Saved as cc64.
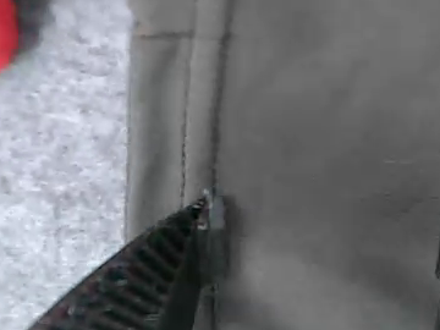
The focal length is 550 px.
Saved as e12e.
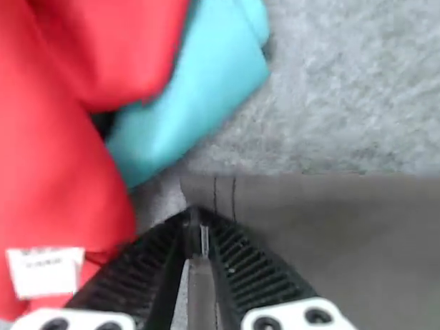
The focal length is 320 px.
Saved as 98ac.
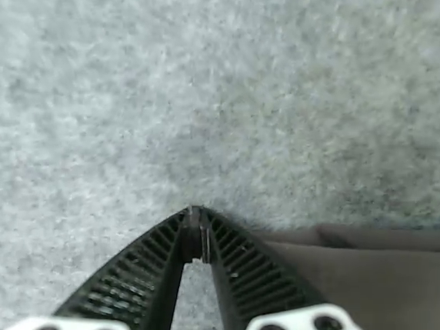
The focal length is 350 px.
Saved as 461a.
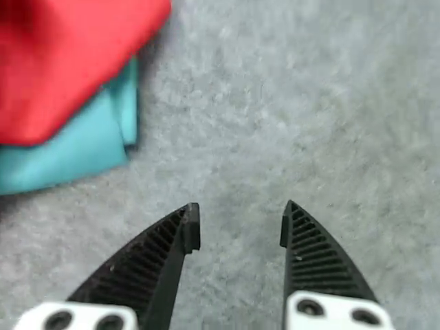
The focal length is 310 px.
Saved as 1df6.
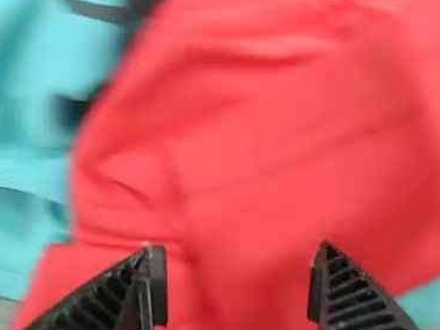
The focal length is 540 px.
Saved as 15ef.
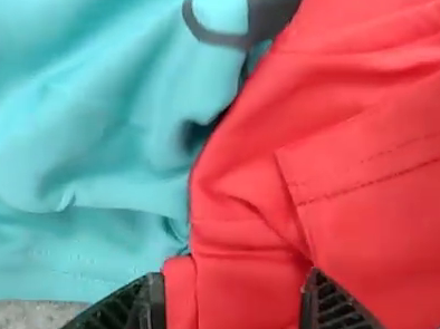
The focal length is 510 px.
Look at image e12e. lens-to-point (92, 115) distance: 9.6 centimetres.
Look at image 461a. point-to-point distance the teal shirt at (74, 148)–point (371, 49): 13.1 centimetres.
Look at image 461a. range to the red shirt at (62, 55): 10.3 centimetres.
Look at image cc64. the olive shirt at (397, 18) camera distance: 11.4 centimetres.
